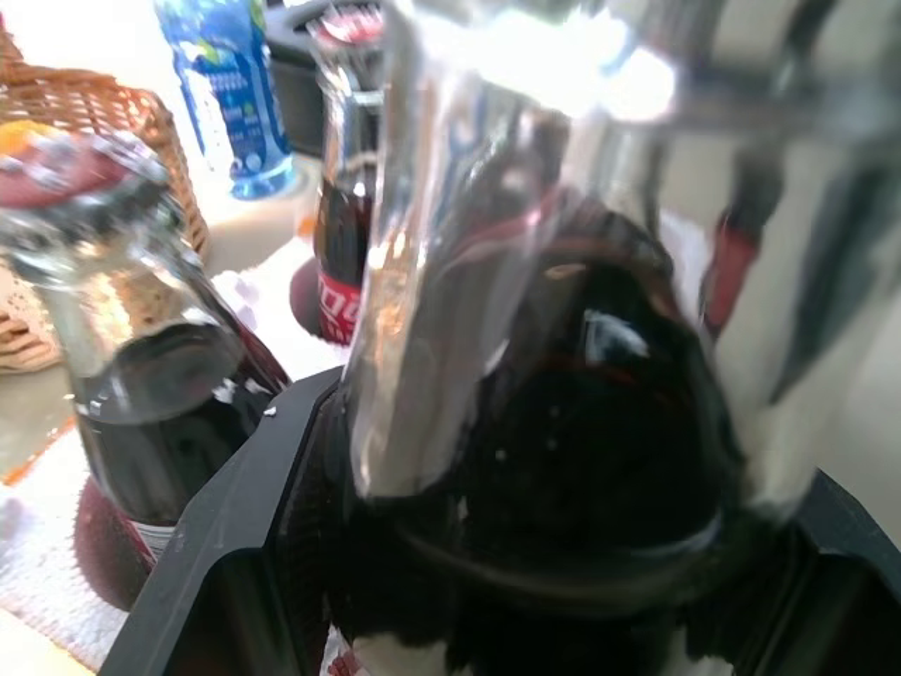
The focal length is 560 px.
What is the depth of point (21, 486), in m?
0.16
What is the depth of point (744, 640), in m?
0.07
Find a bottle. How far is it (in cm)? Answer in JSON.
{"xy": [214, 35], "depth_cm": 40.0}
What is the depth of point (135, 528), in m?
0.14
